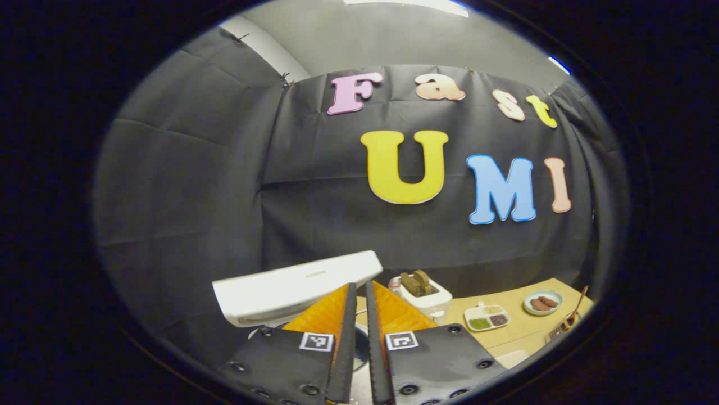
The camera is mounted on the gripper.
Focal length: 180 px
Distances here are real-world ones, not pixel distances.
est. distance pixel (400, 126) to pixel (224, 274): 103.9 centimetres.
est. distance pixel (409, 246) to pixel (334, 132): 64.8 centimetres.
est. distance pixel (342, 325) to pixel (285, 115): 112.3 centimetres.
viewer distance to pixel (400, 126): 69.0 centimetres.
